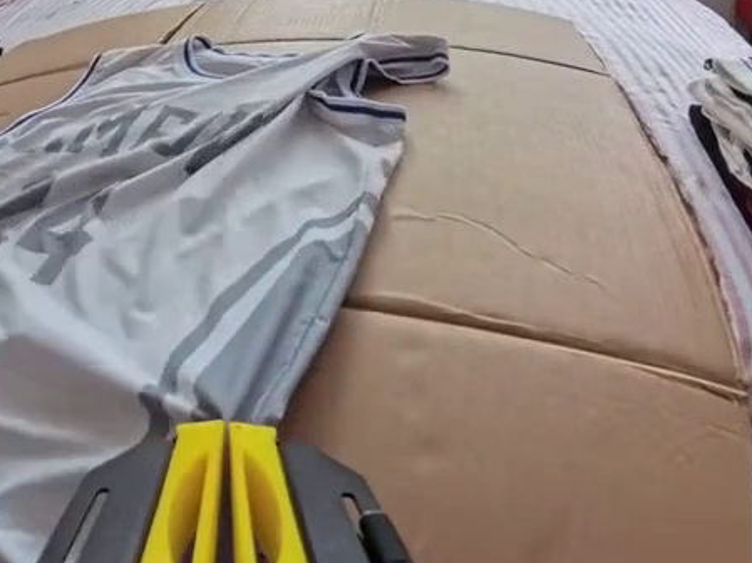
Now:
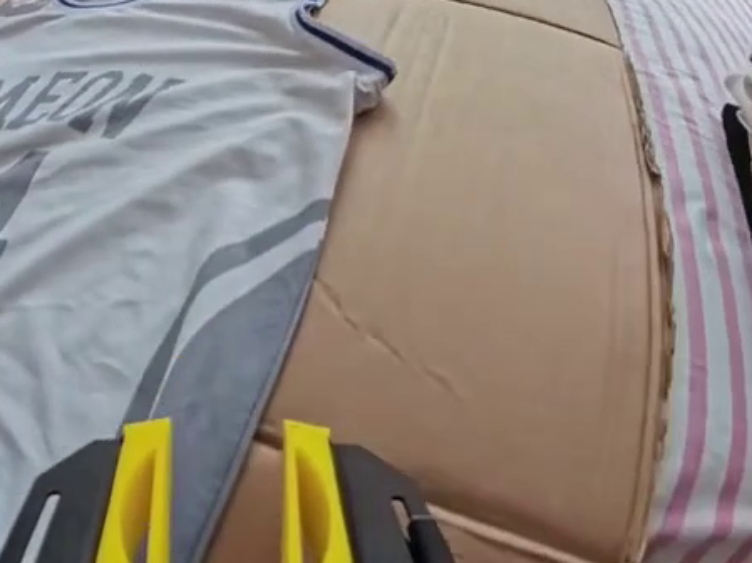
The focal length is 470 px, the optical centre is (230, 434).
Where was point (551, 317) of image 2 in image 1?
[636, 245]
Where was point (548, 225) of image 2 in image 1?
[611, 193]
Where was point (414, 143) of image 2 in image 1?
[508, 148]
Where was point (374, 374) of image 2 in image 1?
[552, 284]
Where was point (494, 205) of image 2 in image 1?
[575, 183]
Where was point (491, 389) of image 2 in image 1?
[622, 288]
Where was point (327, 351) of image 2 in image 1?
[516, 273]
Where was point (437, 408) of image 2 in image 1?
[598, 301]
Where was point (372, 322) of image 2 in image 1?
[536, 254]
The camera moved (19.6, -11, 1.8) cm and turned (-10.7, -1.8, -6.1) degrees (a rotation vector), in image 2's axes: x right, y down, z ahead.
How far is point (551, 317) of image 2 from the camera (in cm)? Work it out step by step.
Match in image 1: (636, 245)
Lens distortion: too large to triangulate
Depth ≈ 24.8 cm
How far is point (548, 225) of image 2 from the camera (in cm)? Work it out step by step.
Match in image 1: (611, 193)
Lens distortion: too large to triangulate
Depth ≈ 26.4 cm
